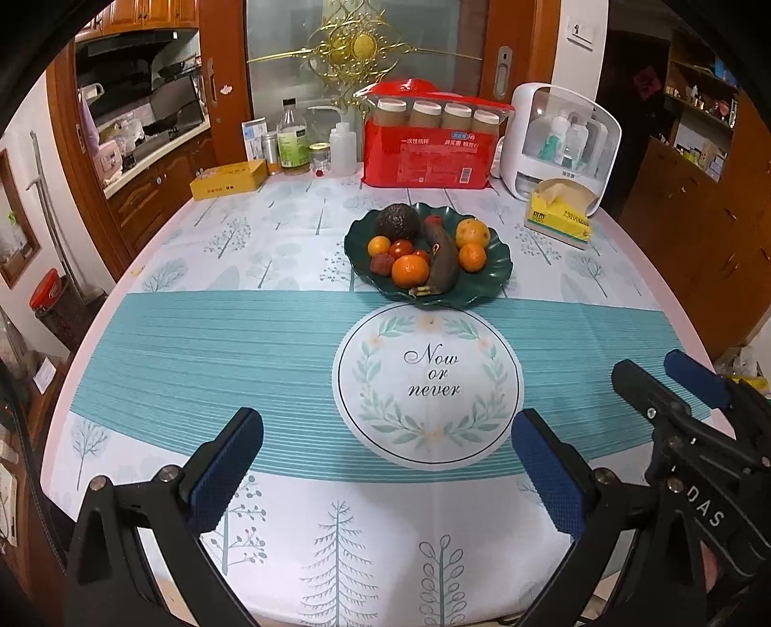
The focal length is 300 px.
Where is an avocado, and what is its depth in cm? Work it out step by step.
Pixel: (397, 221)
Endpoints: (375, 225), (419, 218)
Apparent size = sqrt((419 - 375)^2 + (225 - 218)^2) = 45 px
Real size ≈ 6.3 cm
Depth = focal length * real size / apparent size = 300 * 6.3 / 45 = 42.0 cm
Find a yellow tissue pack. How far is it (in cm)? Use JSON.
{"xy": [558, 205], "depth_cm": 45.9}
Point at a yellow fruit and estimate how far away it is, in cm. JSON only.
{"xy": [472, 231], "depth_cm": 39.2}
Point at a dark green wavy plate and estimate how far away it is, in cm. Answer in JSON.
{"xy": [477, 286], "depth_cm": 37.4}
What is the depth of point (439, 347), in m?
0.320
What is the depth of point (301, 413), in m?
0.265
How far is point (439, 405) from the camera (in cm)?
27.6
